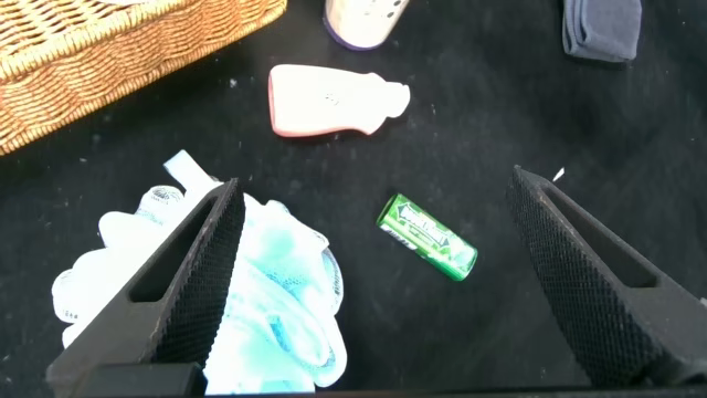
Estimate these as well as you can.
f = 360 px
What is the maximum extent of the green gum pack seen at 409,224? -> I make the green gum pack seen at 409,224 about 8 centimetres.
width of the green gum pack seen at 409,224? -> Around 3 centimetres across.
Please give distance of the green gum pack seen at 409,224 from the pink bottle seen at 327,100. -> My estimate is 11 centimetres.
the pink bottle seen at 327,100, width -> roughly 5 centimetres
What's the distance from my viewpoint to the pink bottle seen at 327,100? -> Depth: 27 centimetres.
